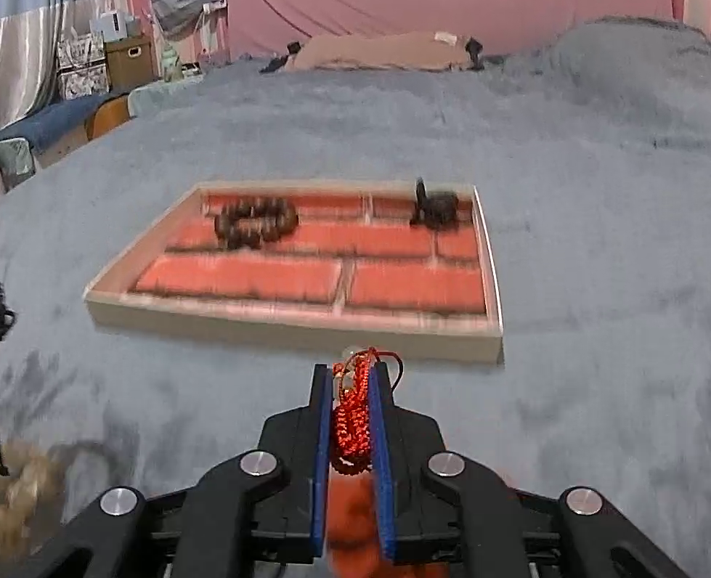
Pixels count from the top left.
Input: From this vantage point, how far off is the point at (618, 426)?
Output: Around 0.242 meters
Input: How far is the point at (122, 263) from me, looking through this camera?
Output: Around 0.381 meters
Input: From where this photo was taken, how far away is the point at (601, 420)?
Output: Around 0.248 meters
Input: How far is the point at (122, 263) from the point at (622, 131)?
Output: Around 0.889 meters
